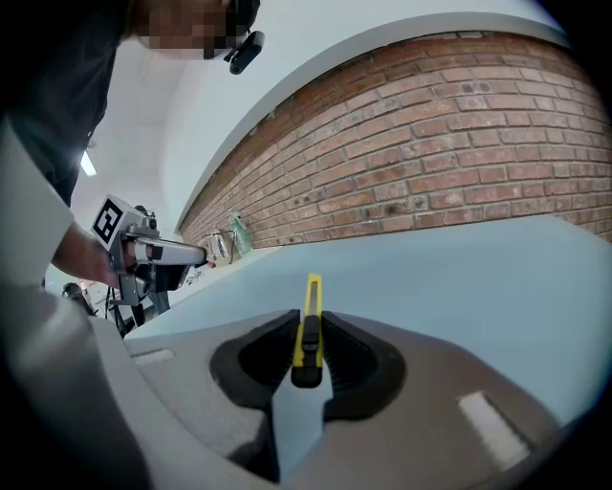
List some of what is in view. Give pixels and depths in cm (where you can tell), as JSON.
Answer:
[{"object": "slim yellow utility knife", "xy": [310, 321], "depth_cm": 10.5}, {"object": "brick wall", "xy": [458, 163]}]

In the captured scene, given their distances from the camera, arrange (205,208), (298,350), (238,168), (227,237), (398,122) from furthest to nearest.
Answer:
(205,208)
(238,168)
(227,237)
(398,122)
(298,350)

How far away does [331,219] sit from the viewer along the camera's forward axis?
1.963 feet

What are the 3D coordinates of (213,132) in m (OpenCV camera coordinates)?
(-0.561, -0.653, 0.652)

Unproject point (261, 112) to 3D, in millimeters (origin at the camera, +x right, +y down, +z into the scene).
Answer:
(-207, -583, 507)

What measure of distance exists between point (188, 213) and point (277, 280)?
2.316 meters

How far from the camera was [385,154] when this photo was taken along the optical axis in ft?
1.318

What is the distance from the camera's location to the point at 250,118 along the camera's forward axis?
52.0 cm

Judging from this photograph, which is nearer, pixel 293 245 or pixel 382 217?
pixel 382 217

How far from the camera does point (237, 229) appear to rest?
87.7cm

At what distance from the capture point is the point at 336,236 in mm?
611

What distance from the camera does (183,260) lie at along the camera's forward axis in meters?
0.163

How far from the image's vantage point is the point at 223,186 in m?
0.998

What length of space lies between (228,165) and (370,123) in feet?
3.056

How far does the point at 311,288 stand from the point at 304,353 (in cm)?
5.4

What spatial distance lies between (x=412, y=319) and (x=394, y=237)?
34.2cm

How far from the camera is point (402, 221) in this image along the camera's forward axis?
446 millimetres

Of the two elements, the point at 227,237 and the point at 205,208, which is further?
the point at 205,208
